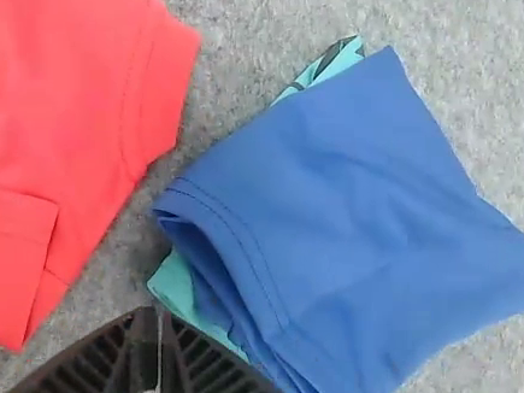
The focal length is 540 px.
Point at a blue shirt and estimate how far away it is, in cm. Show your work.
Location: (363, 247)
Opposite edges: (238, 129), (425, 362)
Span in the image = sqrt((425 - 238)**2 + (362 - 129)**2) = 299 px
True span ~ 14.5 cm
Distance from the camera = focal length * true span / span in the image = 540 * 14.5 / 299 = 26.2 cm
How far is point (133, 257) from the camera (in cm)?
26.0
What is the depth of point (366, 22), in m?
0.326
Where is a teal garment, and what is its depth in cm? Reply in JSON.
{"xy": [325, 66], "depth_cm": 28.9}
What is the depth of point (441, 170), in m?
0.280
